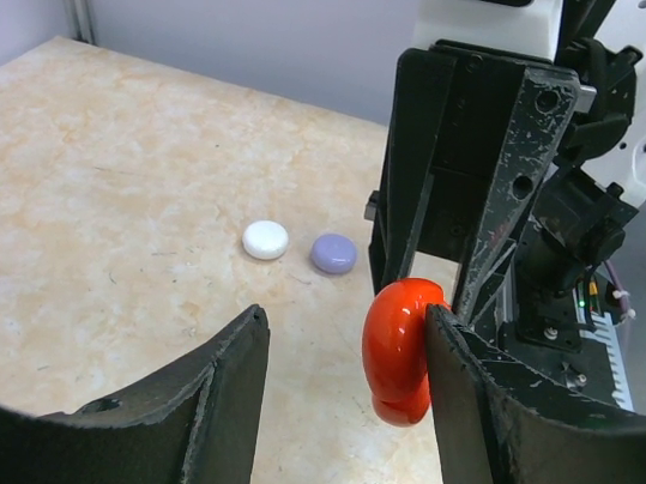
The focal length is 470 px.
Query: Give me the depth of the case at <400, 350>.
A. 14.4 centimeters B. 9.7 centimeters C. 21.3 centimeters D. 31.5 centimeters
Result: A. 14.4 centimeters
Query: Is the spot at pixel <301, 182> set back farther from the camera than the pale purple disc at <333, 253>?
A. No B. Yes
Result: B. Yes
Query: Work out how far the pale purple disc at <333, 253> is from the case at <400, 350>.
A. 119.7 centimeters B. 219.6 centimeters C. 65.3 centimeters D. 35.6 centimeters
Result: D. 35.6 centimeters
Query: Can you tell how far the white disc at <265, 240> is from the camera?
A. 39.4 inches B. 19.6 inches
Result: B. 19.6 inches
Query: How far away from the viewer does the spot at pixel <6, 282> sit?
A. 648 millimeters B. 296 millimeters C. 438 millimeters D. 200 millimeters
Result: C. 438 millimeters
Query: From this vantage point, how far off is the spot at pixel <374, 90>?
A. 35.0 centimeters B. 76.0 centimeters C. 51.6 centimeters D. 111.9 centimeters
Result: B. 76.0 centimeters
